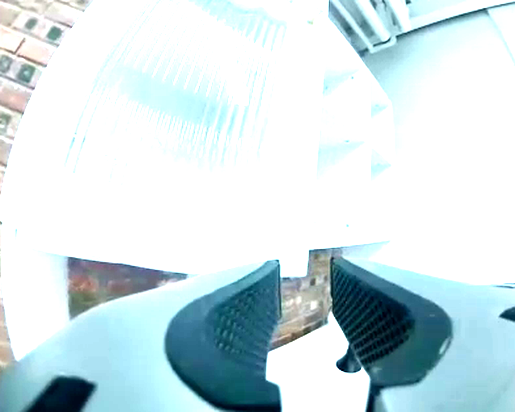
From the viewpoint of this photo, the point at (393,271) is 8.5 cm away.
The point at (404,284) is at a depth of 7.0 cm.
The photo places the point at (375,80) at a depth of 61.0 cm.
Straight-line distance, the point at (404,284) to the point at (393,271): 1.6 cm.
